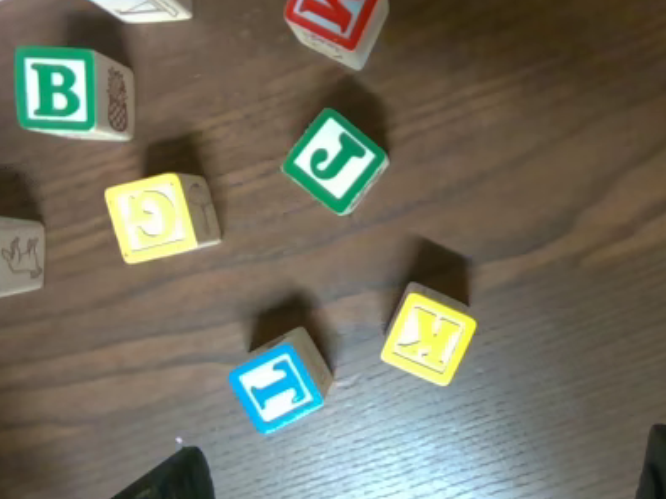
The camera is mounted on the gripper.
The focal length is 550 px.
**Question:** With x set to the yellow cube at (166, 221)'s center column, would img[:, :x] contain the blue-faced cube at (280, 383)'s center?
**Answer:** No

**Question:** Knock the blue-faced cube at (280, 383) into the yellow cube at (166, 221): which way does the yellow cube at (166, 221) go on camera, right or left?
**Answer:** Left

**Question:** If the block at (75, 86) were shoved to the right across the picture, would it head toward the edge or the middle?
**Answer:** The middle

